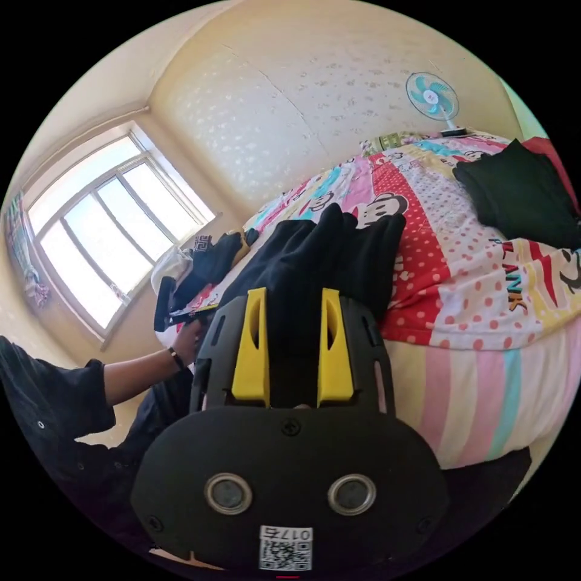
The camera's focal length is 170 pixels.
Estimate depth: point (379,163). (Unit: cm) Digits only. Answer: 64.0
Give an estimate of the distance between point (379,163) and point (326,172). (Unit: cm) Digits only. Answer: 64.8
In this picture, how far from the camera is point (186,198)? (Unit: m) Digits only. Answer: 1.649
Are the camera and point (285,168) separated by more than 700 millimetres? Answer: Yes
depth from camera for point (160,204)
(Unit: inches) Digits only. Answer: 57.3
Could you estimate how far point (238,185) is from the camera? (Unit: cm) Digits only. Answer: 166.3
